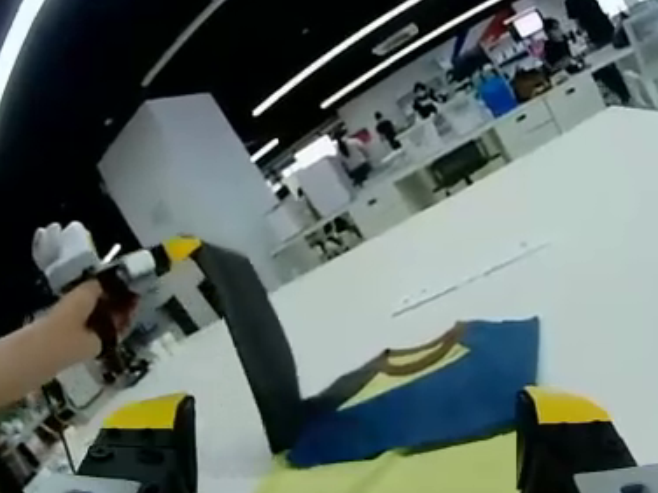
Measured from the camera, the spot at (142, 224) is 333.7 centimeters away.
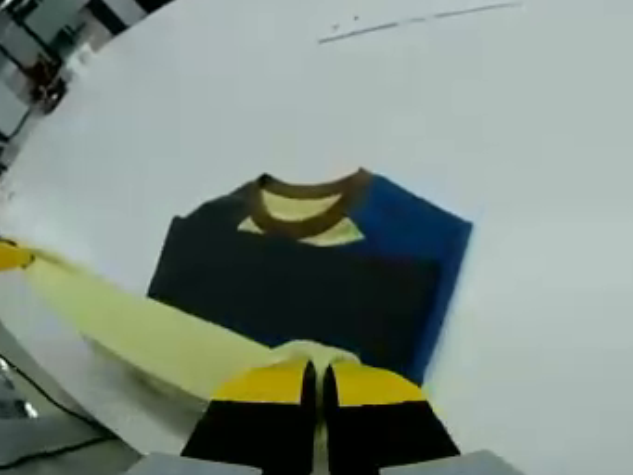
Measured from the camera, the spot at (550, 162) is 27.5 centimeters away.
